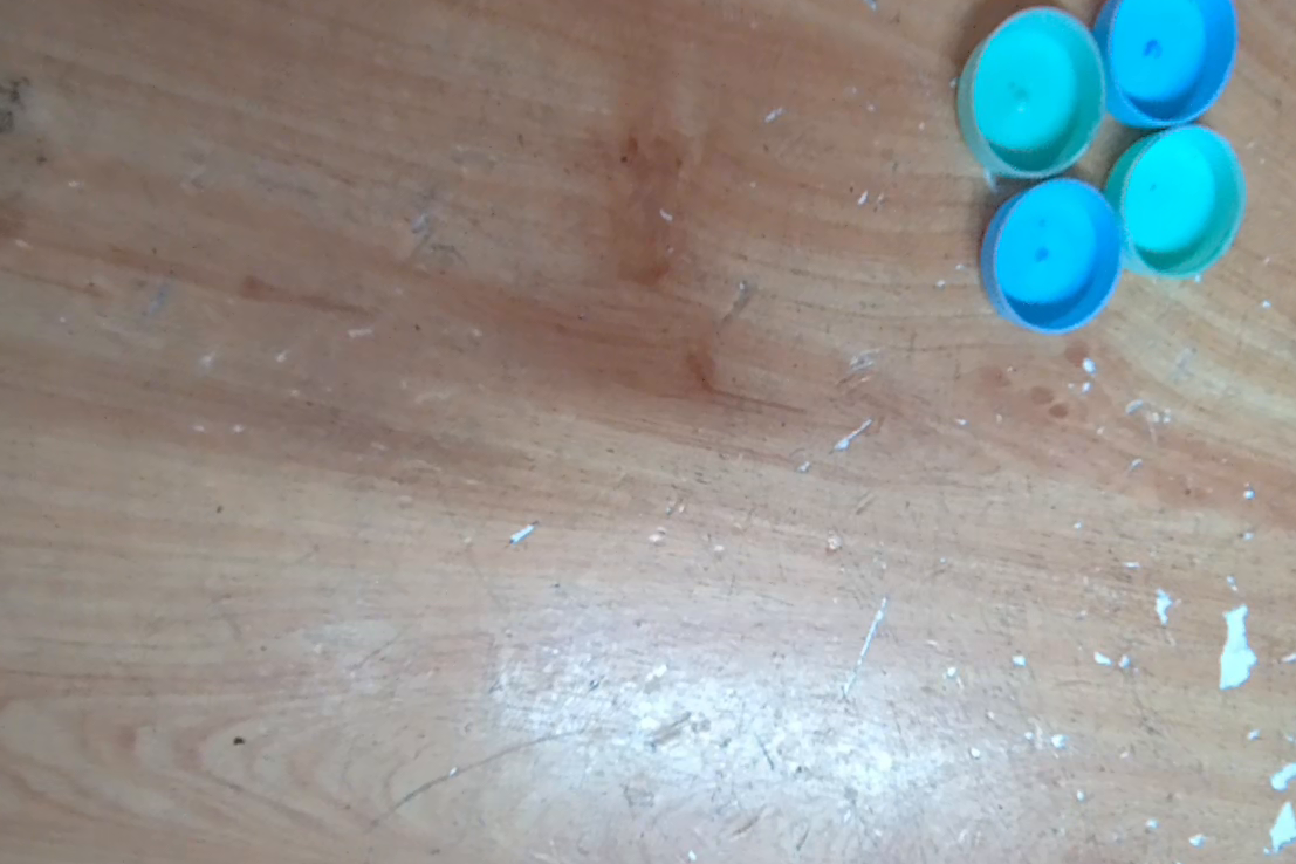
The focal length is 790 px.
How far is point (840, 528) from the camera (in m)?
0.162
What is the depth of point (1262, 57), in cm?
15.8
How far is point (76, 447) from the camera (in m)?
0.132
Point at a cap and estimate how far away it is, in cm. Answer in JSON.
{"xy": [1166, 28], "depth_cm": 15.0}
